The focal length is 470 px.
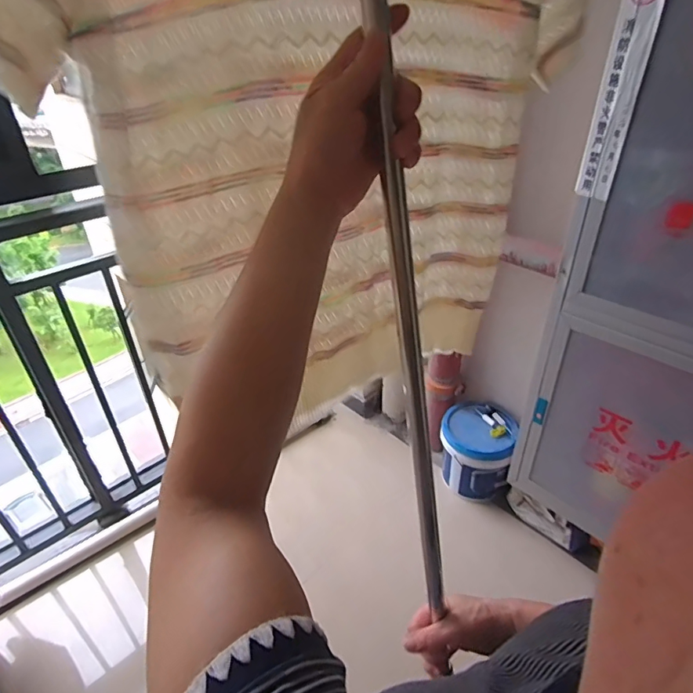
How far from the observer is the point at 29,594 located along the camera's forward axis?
1.34 m

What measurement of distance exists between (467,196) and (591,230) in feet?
2.12

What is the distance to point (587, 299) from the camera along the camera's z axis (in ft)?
3.43

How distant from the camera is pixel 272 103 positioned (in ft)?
1.16

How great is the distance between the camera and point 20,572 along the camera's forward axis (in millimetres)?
1364

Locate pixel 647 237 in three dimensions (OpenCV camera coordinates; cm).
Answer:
(58.7, -21.2, 91.5)

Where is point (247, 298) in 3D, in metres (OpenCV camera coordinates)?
(-0.063, -0.030, 0.296)

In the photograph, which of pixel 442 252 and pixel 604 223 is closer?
pixel 442 252

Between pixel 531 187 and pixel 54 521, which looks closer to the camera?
pixel 531 187

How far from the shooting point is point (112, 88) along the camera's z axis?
0.31 m

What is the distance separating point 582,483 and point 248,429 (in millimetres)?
1231

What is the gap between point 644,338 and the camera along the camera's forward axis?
3.285 feet

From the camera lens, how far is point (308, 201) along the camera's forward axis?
0.31 meters

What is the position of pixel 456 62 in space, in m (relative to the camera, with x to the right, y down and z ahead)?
(0.094, -0.242, 0.400)

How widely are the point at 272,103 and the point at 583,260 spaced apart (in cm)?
88.1

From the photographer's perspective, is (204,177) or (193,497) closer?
(193,497)

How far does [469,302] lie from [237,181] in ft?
0.97

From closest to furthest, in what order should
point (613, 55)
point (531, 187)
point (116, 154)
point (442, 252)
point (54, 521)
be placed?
point (116, 154) → point (442, 252) → point (613, 55) → point (531, 187) → point (54, 521)

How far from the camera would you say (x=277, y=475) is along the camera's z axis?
1.73 metres

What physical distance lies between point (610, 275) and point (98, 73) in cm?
100.3

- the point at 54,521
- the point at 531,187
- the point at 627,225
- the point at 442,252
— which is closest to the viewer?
the point at 442,252

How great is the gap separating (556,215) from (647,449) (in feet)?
1.98

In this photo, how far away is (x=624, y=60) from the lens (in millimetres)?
820
